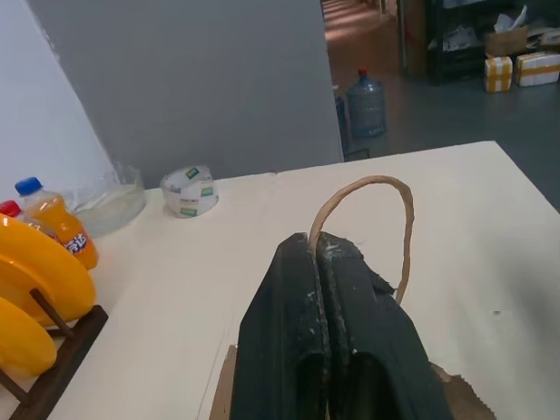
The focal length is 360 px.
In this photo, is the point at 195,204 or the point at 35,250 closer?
the point at 35,250

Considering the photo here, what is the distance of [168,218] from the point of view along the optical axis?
2.067ft

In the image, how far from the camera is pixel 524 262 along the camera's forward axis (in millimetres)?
368

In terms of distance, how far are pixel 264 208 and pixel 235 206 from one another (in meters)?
0.058

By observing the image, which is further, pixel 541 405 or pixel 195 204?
pixel 195 204

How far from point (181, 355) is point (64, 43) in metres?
0.647

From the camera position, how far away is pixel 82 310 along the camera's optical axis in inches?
15.88

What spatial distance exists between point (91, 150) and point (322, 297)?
32.30 inches

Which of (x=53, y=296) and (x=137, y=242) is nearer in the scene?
(x=53, y=296)

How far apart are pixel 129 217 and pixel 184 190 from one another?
137 mm

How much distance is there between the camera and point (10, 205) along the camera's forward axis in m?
0.422

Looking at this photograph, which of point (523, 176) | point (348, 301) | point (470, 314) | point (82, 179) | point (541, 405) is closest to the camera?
point (348, 301)

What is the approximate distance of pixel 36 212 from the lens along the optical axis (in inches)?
18.67

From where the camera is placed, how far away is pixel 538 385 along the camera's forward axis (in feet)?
0.881

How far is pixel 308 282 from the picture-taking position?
0.070 meters

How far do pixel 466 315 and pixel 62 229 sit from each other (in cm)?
51.6

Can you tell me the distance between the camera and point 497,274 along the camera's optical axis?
36.4 centimetres

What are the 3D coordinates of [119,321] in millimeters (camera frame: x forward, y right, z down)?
(438, -199, 139)

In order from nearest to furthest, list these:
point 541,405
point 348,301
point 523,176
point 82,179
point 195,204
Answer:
point 348,301
point 541,405
point 523,176
point 195,204
point 82,179

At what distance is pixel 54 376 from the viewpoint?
0.363 m

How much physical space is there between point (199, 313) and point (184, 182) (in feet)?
0.870

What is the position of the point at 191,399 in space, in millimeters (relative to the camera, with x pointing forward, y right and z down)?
(328, -82, 177)

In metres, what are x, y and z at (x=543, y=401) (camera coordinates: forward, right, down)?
(0.259, 0.196, 0.143)
